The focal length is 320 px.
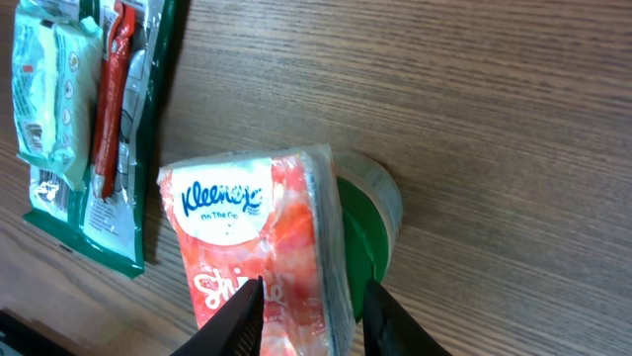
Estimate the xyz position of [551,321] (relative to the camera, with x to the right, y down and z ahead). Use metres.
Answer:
(0.130, 0.078, 0.172)

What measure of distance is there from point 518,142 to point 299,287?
13.5cm

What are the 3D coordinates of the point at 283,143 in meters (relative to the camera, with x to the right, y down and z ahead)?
(-0.019, -0.022, 0.207)

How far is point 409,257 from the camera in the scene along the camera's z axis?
0.193 m

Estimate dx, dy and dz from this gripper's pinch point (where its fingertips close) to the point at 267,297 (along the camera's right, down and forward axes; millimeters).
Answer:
(-14, 2, 4)

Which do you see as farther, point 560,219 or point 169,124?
point 169,124

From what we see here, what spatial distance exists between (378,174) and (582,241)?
106 mm

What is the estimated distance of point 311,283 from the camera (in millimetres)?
94

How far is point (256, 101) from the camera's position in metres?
0.207

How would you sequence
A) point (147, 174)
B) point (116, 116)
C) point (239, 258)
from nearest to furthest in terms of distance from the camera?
point (239, 258)
point (116, 116)
point (147, 174)

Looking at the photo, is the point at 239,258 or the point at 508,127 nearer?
the point at 239,258

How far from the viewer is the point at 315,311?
9.5cm

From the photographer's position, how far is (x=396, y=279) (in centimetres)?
19.9

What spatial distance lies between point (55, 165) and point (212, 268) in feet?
0.729

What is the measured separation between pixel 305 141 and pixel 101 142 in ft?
0.514

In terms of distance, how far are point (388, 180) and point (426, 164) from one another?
0.023 metres

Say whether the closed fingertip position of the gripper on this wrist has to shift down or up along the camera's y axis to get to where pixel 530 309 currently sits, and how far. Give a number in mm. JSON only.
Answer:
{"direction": "down", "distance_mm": 38}

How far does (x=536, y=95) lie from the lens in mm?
152

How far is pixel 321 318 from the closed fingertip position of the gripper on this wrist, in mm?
8

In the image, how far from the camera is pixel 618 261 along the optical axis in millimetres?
155

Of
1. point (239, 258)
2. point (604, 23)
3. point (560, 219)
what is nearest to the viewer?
point (239, 258)

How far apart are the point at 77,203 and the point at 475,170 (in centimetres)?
31.4

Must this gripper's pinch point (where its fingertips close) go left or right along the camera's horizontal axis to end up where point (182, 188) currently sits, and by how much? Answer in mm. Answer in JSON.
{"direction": "left", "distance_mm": 41}

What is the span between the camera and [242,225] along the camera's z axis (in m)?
0.096

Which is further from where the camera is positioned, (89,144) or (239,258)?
(89,144)

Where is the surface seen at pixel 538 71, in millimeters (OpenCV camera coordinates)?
(107, -50, 150)

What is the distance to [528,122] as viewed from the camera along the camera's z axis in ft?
0.511
